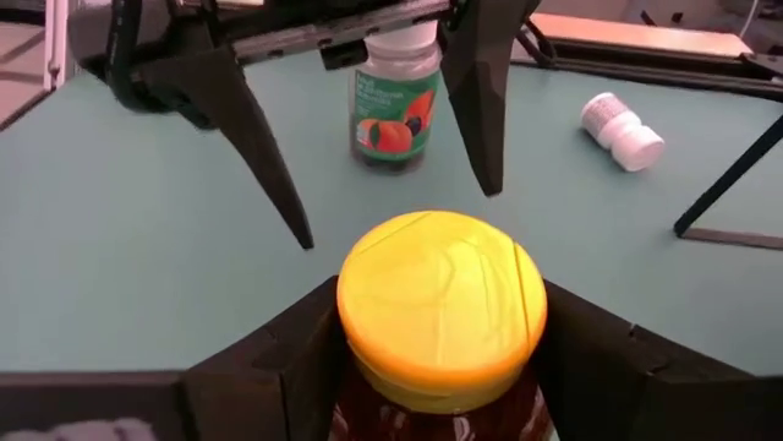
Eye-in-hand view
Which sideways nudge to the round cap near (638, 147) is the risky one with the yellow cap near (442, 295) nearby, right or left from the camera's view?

left

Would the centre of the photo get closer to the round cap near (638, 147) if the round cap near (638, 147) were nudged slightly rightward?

no

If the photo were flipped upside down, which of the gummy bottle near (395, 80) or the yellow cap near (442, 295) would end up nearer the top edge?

the yellow cap

